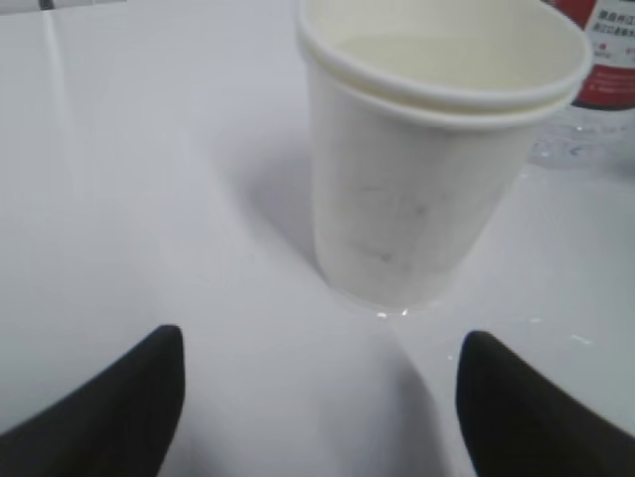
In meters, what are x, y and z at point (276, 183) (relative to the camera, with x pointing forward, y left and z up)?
(0.200, 0.017, 0.016)

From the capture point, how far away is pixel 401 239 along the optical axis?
13.7cm

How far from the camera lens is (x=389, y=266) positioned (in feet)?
0.47

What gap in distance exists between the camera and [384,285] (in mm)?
151

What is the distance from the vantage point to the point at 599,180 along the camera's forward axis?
21.7 cm

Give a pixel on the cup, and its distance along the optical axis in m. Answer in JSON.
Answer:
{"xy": [436, 160], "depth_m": 0.117}

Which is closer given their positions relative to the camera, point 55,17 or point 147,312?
point 147,312

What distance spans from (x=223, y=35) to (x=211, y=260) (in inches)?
7.63

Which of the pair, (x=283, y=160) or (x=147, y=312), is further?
(x=283, y=160)

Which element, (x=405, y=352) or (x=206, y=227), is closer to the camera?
(x=405, y=352)

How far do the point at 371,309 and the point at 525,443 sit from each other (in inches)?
2.82

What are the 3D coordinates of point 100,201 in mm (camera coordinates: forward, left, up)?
(185, 82, 8)

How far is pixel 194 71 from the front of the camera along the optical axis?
26.9 cm

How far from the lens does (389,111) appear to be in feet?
0.36

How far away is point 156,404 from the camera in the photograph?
0.328ft

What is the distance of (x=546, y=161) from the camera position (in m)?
0.22

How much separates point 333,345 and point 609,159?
6.68 inches

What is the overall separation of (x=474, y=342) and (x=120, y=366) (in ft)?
0.25
